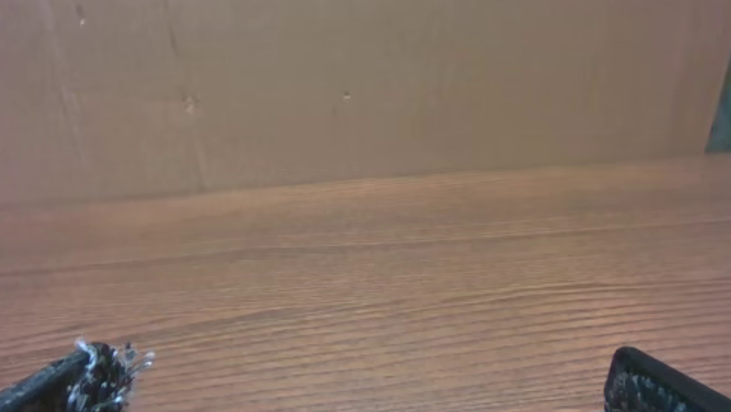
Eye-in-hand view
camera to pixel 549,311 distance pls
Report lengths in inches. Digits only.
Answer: 15.3
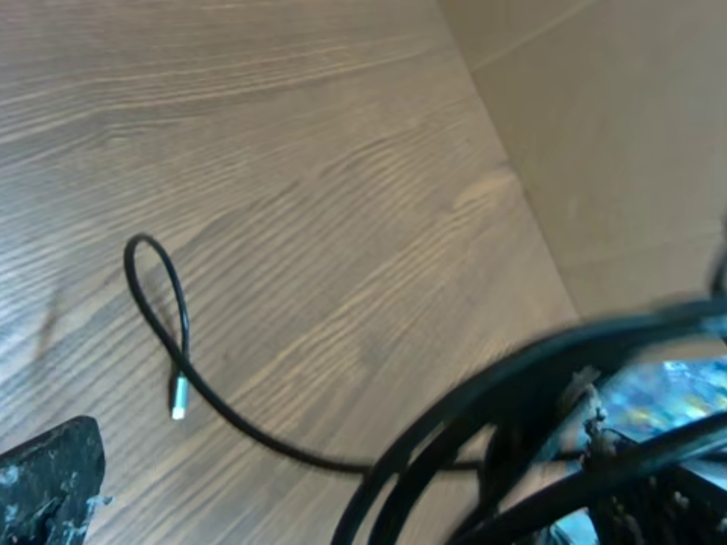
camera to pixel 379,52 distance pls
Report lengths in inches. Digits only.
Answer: 25.0
